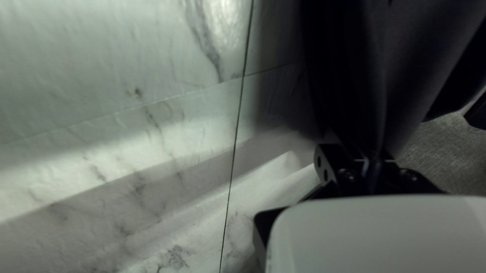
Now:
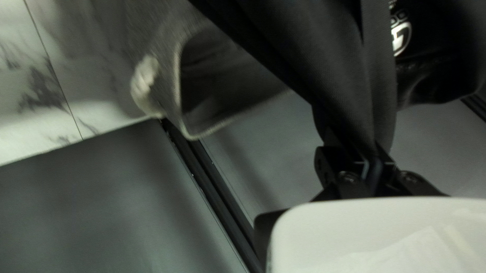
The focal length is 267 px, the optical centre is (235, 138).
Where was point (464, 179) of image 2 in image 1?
out of view
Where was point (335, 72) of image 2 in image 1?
moved
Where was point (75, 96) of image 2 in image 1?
out of view
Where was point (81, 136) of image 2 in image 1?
out of view
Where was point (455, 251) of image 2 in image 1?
on the gripper
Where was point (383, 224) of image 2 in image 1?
on the gripper
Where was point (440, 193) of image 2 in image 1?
on the gripper
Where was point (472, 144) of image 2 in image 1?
out of view
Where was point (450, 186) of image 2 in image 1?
out of view
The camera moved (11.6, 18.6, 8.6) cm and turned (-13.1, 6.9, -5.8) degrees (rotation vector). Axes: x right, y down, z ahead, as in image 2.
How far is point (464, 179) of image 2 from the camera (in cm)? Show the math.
Same point in image 1: out of view, so can't triangulate
Depth by eye ≈ 55.0 cm
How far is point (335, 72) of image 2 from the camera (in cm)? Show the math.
Same point in image 1: it moved, so can't triangulate
Depth by eye ≈ 12.1 cm
